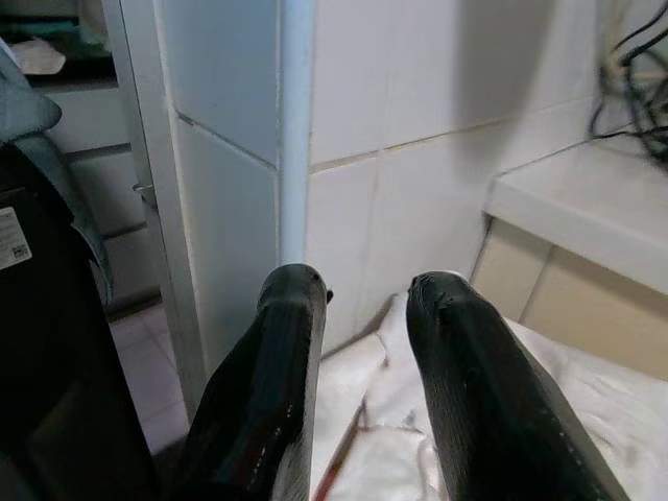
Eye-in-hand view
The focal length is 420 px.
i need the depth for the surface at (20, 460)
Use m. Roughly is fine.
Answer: 0.41 m
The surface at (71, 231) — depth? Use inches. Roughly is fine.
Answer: 14 in
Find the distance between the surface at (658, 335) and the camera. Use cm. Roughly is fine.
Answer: 34 cm
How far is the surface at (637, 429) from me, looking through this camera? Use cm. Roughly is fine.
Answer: 28 cm
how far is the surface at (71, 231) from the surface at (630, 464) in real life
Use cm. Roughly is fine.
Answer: 45 cm
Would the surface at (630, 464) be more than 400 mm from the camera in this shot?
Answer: nope
